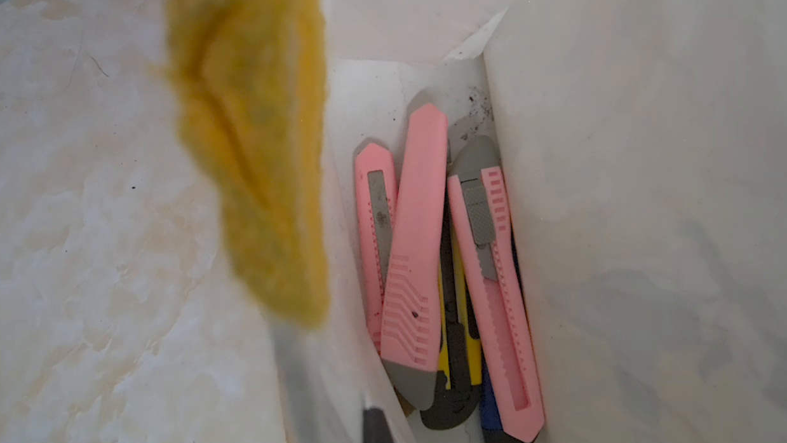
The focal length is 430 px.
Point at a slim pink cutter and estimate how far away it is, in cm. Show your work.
Location: (475, 182)
Edges: (470, 295), (519, 286)
Size in the image = sqrt((519 - 470)^2 + (295 - 286)^2) = 50 px
True size: about 2.8 cm
Distance = focal length * true size / size in the image = 430 * 2.8 / 50 = 24.1 cm
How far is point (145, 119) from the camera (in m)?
0.289
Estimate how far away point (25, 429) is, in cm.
27.4
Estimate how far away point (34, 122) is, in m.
0.292
